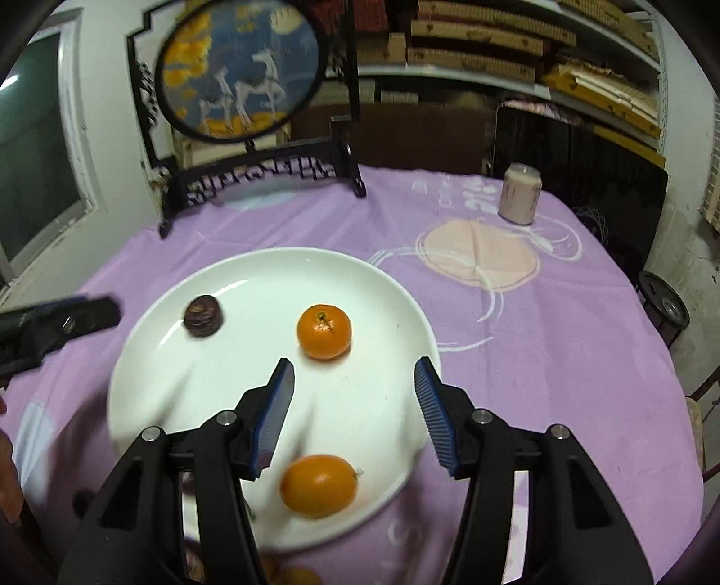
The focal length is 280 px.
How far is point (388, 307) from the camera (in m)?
0.222
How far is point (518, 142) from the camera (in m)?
0.790
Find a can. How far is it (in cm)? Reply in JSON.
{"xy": [521, 187], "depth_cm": 34.5}
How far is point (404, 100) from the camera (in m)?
0.934
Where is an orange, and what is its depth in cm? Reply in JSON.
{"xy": [323, 326], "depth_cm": 18.7}
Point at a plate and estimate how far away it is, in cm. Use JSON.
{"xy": [353, 407], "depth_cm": 17.4}
